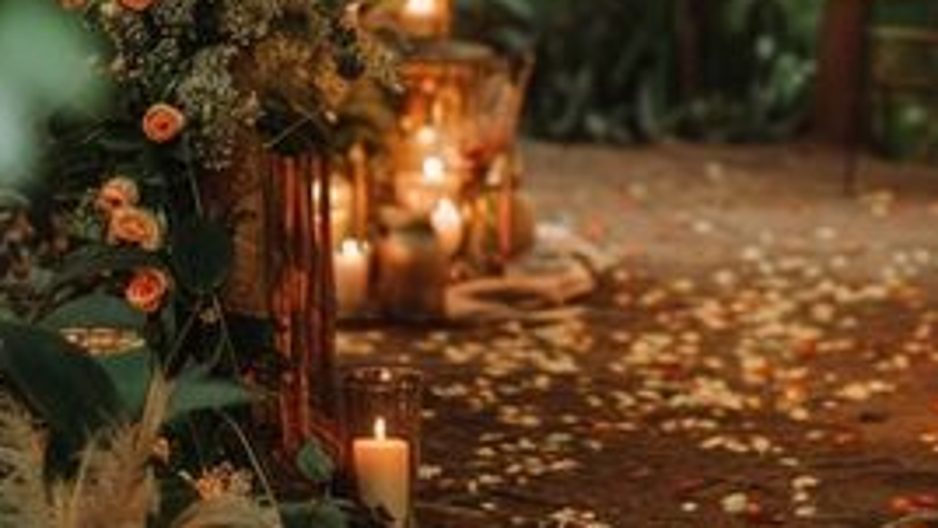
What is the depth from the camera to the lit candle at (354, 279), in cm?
791.8
